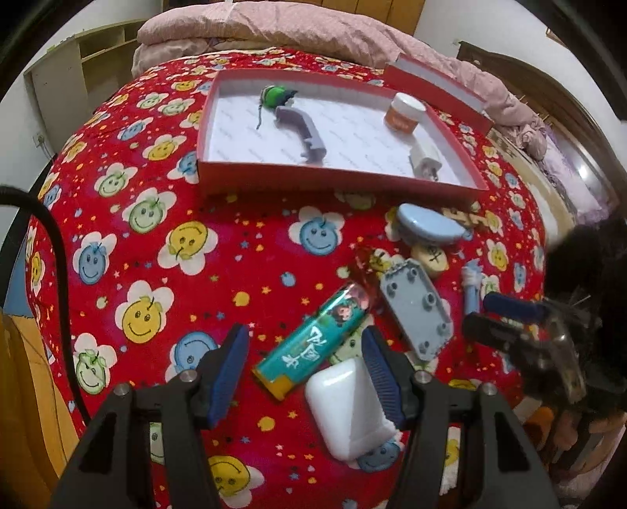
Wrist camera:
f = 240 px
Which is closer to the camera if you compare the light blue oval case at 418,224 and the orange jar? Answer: light blue oval case
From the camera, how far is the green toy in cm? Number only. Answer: 20.1
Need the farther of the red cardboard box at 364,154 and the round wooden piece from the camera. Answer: red cardboard box
